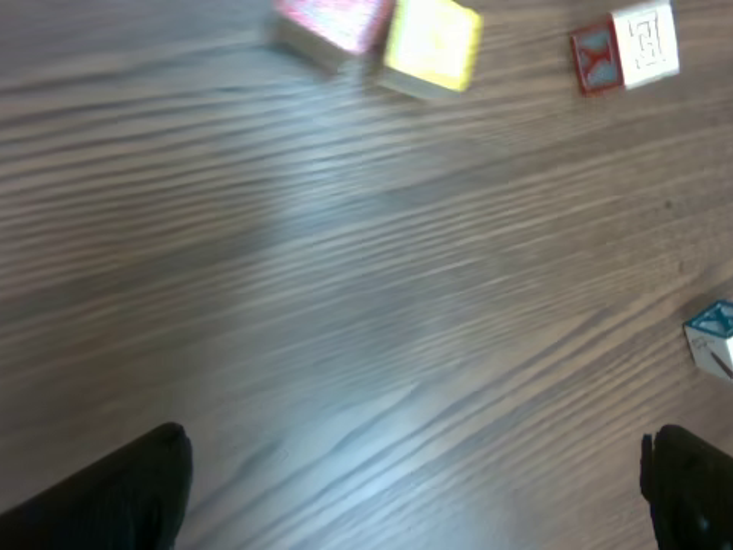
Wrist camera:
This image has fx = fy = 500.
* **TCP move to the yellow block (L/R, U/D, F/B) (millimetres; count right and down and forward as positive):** [9, -74, 129]
